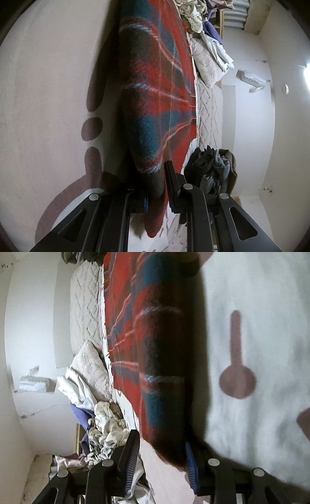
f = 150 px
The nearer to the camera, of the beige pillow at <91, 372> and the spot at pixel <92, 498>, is the spot at pixel <92, 498>.
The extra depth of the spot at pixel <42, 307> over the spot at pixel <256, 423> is 0.965 m.
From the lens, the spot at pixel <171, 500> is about 0.154 m away.
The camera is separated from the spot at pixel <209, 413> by 0.089 m.
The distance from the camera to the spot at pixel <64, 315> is 1.132 m.
